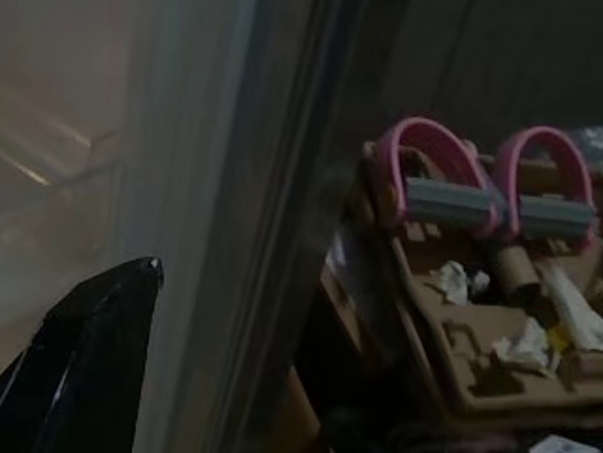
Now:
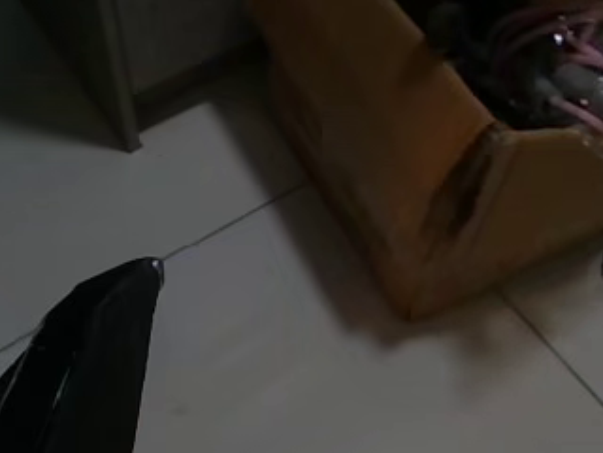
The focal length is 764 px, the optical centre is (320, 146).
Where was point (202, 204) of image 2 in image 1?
out of view
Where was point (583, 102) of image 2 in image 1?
out of view
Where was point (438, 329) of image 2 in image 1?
out of view
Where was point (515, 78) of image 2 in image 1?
out of view
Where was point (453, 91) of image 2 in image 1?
out of view
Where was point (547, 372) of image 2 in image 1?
out of view
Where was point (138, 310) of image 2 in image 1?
on the gripper
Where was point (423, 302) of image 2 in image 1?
out of view
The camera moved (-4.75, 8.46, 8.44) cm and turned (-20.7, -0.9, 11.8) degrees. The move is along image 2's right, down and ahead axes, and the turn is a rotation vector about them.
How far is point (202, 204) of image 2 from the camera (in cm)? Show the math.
Same point in image 1: out of view, so can't triangulate
Depth ≈ 95.5 cm
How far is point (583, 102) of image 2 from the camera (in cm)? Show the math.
Same point in image 1: out of view, so can't triangulate
Depth ≈ 61.4 cm
